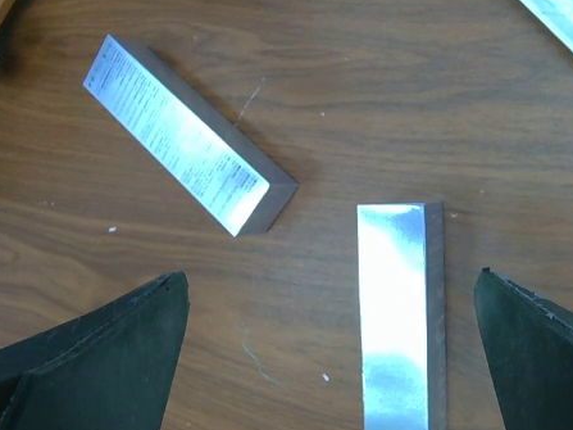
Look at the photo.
The depth of the point at 273,182 is 31.5 cm.
The z-distance from the camera to the point at 186,51 is 37.9 cm.
The point at 116,3 is at a depth of 41.1 cm.
As the crow flies, the point at 478,144 to the point at 273,182 is 12.4 cm.
